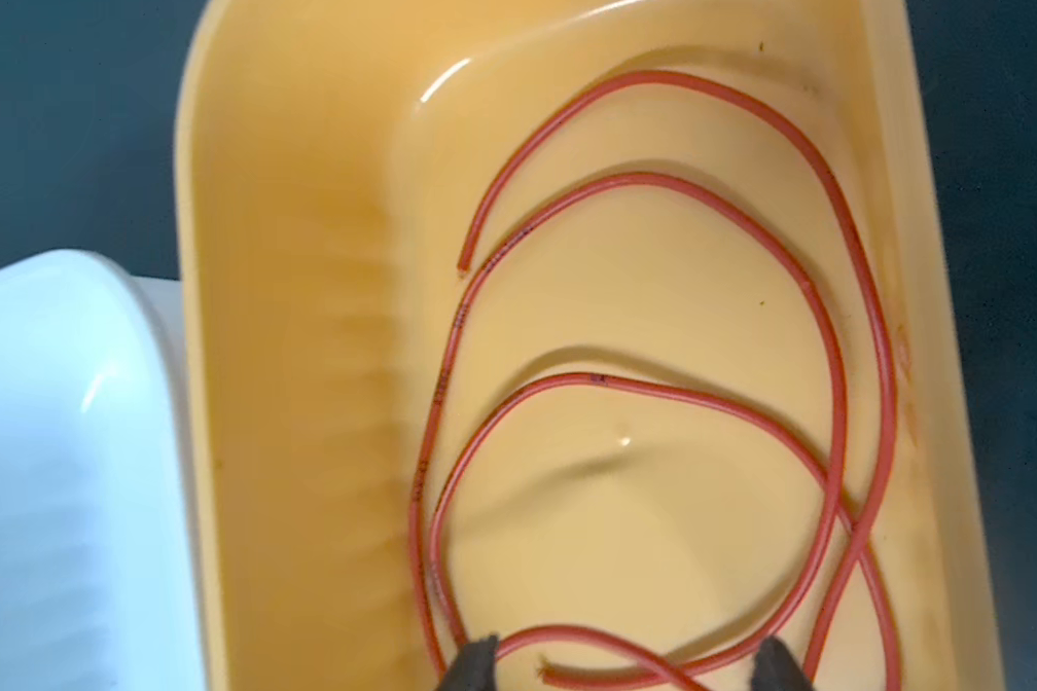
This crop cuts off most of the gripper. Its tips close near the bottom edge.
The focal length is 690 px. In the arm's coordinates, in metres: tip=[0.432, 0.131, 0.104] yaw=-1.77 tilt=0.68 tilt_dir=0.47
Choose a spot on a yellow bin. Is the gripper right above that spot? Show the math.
Yellow bin: pixel (285, 351)
Going straight down, the gripper lands at: (768, 521)
Offset right in the image ≈ -0.114 m
Offset up in the image ≈ 0.038 m
Image right, in the arm's axes = (cos(yaw), sin(yaw)) = (cos(-1.77), sin(-1.77)) = (-0.198, -0.980)
Image up, in the arm's axes = (-sin(yaw), cos(yaw)) = (0.980, -0.198)
Move = offset right × image right + offset up × image up = -0.114 × (-0.198, -0.980) + 0.038 × (0.980, -0.198) = (0.060, 0.104) m
New position = tip + move = (0.432, 0.131) + (0.060, 0.104) = (0.492, 0.235) m
Distance to move = √(0.060² + 0.104²) = 0.120 m
Lined up (within 0.02 m)? 0.120 ≥ 0.02, so no
